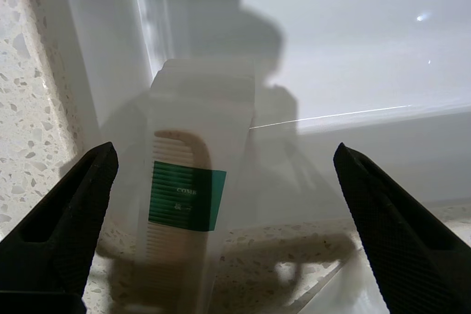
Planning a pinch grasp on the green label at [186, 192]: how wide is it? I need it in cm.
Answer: 2.8 cm
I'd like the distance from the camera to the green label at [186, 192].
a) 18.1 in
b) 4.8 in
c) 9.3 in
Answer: b
